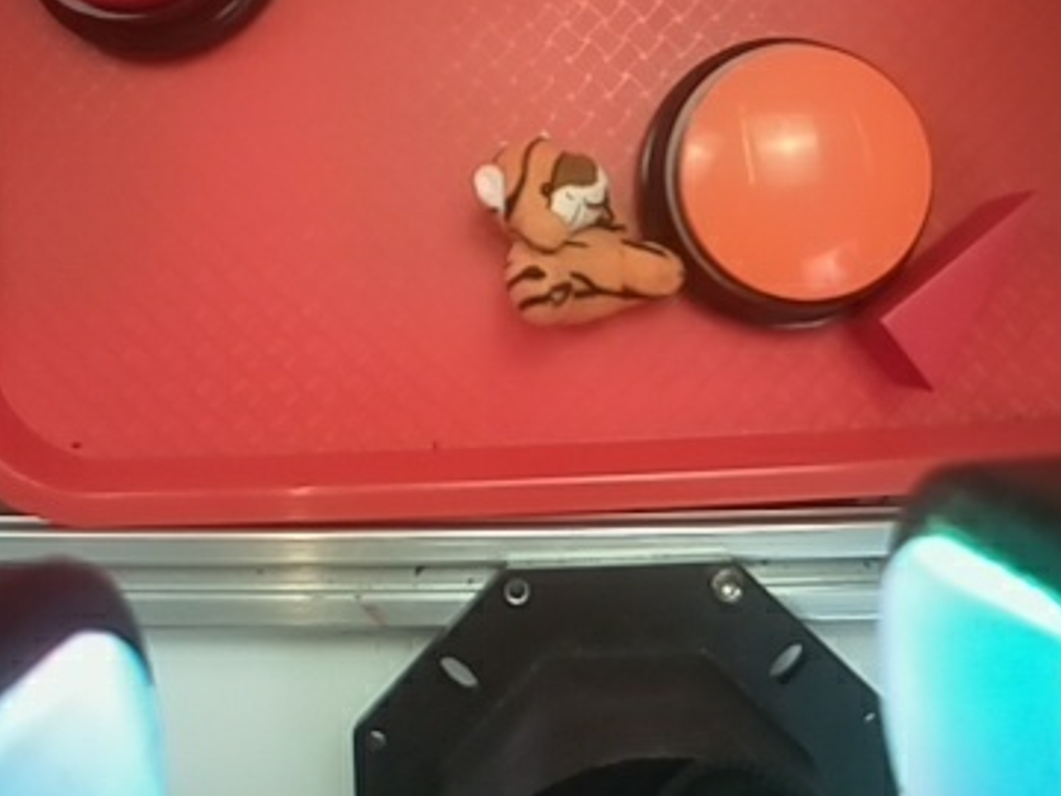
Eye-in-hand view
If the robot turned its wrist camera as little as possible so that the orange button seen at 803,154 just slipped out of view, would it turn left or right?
left
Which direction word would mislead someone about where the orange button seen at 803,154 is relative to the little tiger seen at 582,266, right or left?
left
